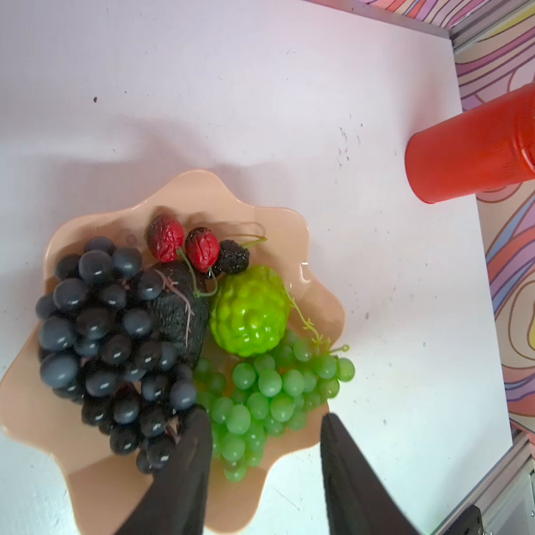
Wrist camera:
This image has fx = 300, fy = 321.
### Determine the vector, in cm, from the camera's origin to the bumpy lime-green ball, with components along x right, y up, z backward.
-1.1, -3.4, -22.6

